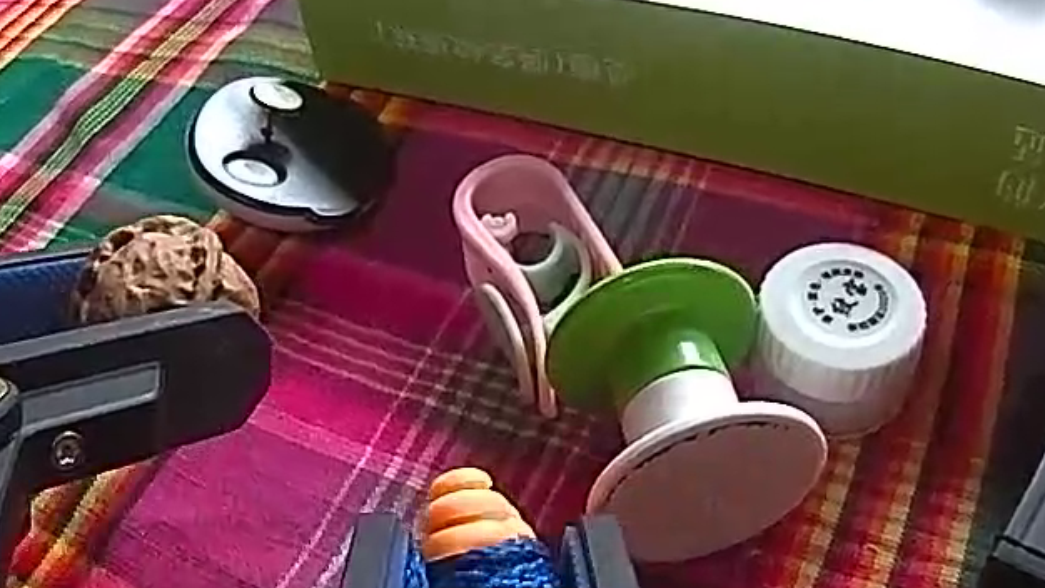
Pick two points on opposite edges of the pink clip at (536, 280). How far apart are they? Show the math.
Real size: about 2.4 cm
Opposite edges: (482, 308), (609, 243)
Apparent size = sqrt((609 - 482)^2 + (308 - 243)^2) = 143 px
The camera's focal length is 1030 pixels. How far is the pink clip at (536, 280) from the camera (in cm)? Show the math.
Depth = focal length * real size / apparent size = 1030 * 2.4 / 143 = 17.3 cm
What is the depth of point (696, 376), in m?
0.139
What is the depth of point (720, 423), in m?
0.124
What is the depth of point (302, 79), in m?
0.243
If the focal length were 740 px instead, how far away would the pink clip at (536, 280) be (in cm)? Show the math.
Depth = focal length * real size / apparent size = 740 * 2.4 / 143 = 12.4 cm
